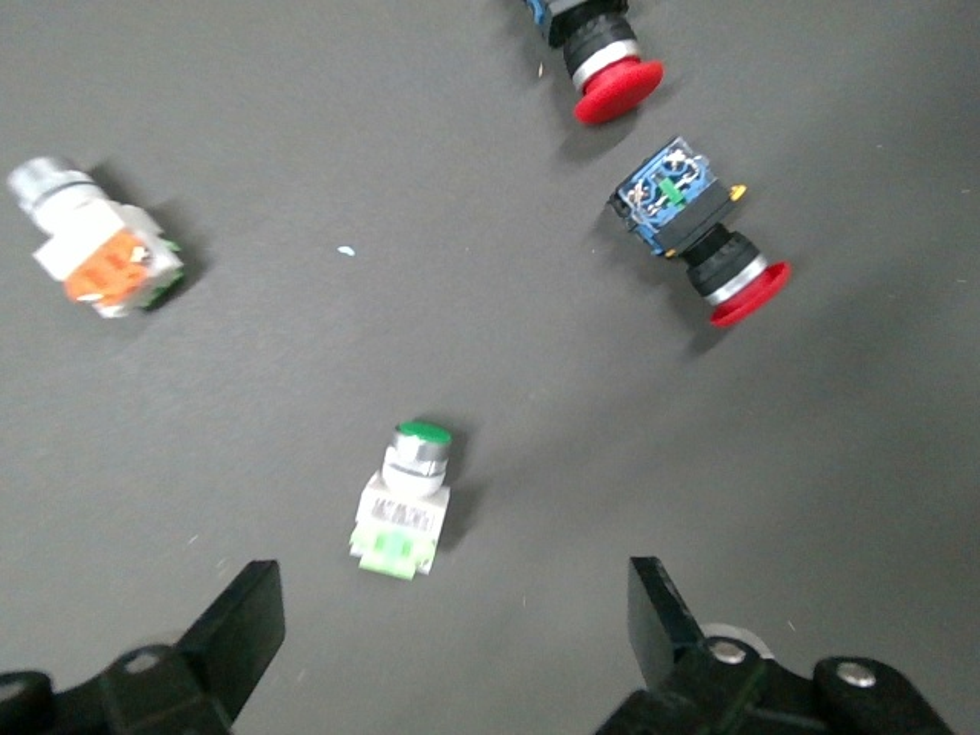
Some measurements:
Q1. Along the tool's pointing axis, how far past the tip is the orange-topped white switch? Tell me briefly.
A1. Approx. 8.5 centimetres.

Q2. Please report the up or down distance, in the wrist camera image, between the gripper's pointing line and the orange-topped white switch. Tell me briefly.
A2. 10.5 centimetres up in the wrist view.

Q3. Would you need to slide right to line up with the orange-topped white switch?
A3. Nope.

